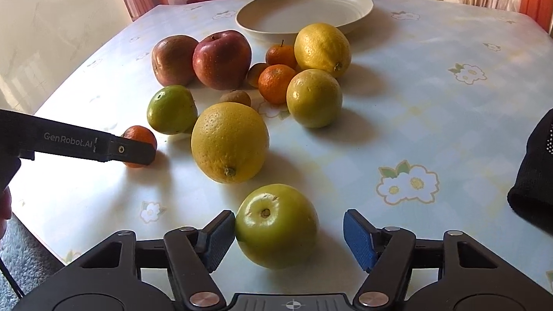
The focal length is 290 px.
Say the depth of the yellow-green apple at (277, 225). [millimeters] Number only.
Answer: 122
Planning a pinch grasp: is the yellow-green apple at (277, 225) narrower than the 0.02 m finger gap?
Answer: No
